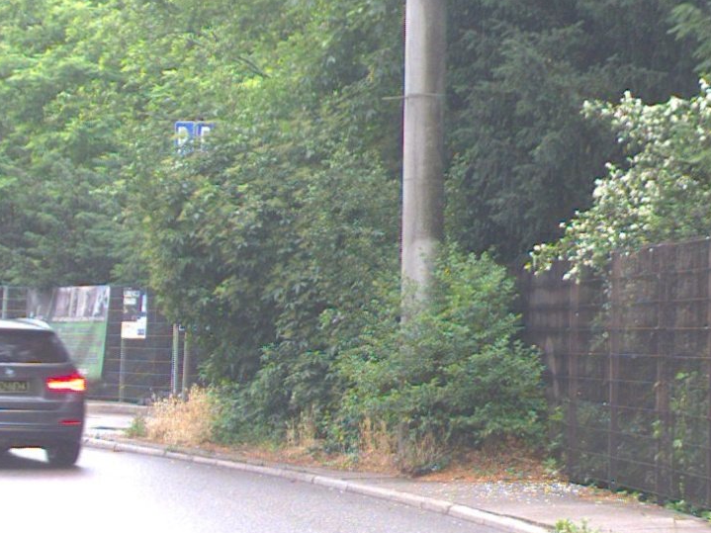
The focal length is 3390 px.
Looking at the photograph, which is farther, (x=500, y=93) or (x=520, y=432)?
(x=500, y=93)

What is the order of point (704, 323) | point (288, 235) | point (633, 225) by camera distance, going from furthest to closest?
1. point (288, 235)
2. point (633, 225)
3. point (704, 323)

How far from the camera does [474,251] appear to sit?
30455 mm

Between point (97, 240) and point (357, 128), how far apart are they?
22.7 m

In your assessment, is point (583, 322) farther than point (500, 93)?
No

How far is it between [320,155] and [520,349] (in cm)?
630

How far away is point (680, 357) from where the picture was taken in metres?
25.0

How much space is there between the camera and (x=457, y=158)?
30.7 m

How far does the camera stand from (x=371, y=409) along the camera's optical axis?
32.8 metres

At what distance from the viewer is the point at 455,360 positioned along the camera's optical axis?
98.0 ft

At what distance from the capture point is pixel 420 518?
82.6ft

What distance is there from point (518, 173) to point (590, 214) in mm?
802

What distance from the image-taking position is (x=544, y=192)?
30.9 m

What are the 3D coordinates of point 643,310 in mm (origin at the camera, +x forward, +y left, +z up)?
(26636, -2266, -343)

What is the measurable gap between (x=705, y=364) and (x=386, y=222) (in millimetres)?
10632

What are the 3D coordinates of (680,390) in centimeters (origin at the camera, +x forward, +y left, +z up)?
(2494, -240, -90)

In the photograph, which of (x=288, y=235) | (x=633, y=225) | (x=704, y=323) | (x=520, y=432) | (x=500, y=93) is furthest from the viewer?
(x=288, y=235)

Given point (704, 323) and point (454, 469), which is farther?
point (454, 469)

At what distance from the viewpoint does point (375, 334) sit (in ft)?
112

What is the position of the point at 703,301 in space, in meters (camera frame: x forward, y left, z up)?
(24.06, -2.48, -0.24)

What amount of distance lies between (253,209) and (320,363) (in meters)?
1.75

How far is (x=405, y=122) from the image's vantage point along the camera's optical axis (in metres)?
34.9

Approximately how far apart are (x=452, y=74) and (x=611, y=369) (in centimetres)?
391
